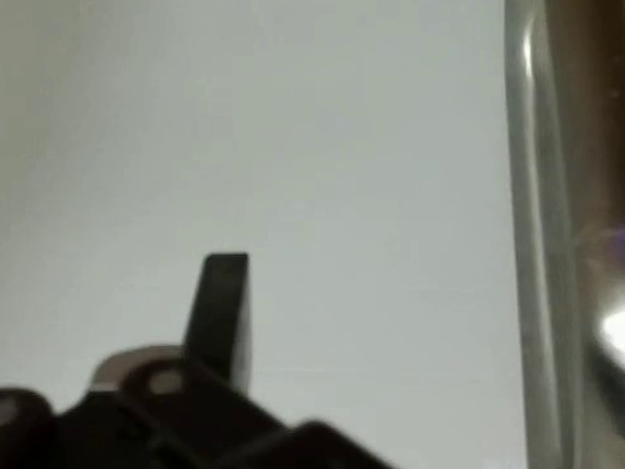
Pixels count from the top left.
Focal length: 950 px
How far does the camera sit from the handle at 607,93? ~14.6 cm
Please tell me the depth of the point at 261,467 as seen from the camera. ~9.4 cm
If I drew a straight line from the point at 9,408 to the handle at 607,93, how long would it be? ~9.8 cm
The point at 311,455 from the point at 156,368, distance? ~3.0 cm
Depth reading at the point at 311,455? ~9.6 cm
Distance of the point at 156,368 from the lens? ~11.8 cm
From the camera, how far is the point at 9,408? ~11.0 cm
